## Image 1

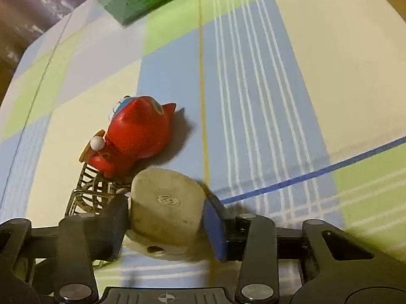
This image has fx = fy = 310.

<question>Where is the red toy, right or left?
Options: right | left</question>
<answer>left</answer>
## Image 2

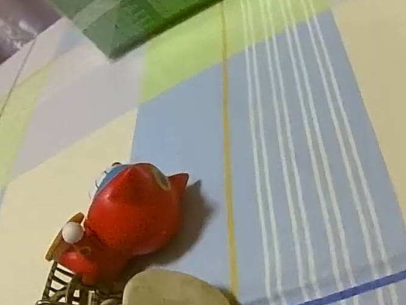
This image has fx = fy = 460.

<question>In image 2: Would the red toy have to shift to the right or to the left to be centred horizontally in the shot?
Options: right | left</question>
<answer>right</answer>
